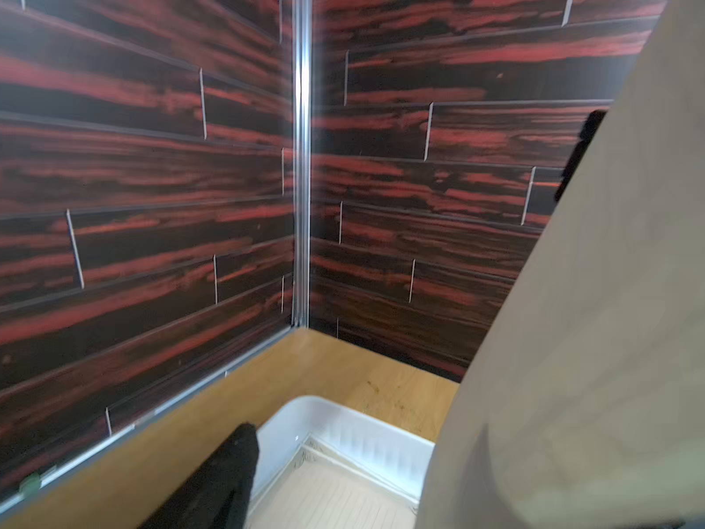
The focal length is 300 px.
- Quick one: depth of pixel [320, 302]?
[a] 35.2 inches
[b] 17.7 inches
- a
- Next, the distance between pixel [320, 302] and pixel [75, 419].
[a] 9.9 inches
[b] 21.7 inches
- b
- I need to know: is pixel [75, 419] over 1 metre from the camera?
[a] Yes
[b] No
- b
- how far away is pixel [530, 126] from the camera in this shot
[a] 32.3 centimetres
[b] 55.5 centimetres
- b
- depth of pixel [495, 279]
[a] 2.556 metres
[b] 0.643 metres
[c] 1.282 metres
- b
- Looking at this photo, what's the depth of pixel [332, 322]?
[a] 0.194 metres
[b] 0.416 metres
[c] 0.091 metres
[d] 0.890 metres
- d
